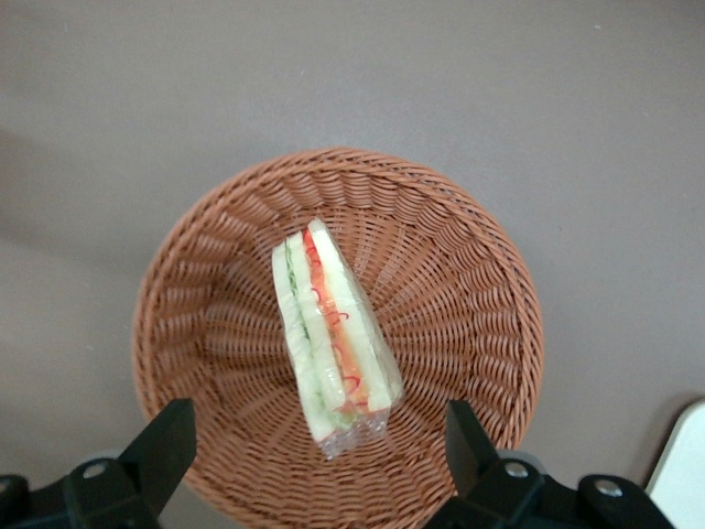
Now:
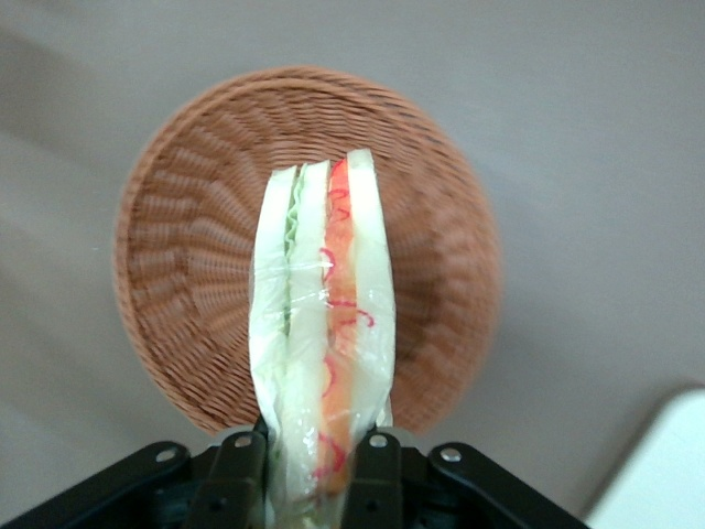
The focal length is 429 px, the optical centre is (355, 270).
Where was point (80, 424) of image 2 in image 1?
out of view
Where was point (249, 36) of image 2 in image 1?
[254, 111]
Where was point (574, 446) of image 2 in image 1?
[607, 470]
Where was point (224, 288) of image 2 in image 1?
[251, 372]
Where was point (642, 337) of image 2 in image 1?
[653, 360]
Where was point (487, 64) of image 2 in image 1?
[493, 128]
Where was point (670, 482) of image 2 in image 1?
[692, 487]
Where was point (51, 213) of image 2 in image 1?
[29, 314]
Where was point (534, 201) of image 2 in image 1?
[548, 249]
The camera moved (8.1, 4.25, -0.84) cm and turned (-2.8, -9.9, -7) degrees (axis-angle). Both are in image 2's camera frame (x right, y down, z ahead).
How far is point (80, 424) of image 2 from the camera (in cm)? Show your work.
Same point in image 1: out of view, so can't triangulate
Estimated depth ~ 43.3 cm
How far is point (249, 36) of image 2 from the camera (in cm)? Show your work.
Same point in image 1: (254, 111)
Lens distortion: small
With the camera's turn undone = (254, 111) rotated by (2.8, 9.9, 7) degrees = (350, 84)
Disparity in x = 350 - 249 = 101 px
Pixels from centre = 350 - 355 = -5 px
Depth = (focal length * move right - pixels from centre * move ahead) / disparity = (429 * 8.1 - (-5) * (-0.84)) / 101 = (3474.9 - 4.2) / 101 = 3470.7 / 101 = 34.4 cm
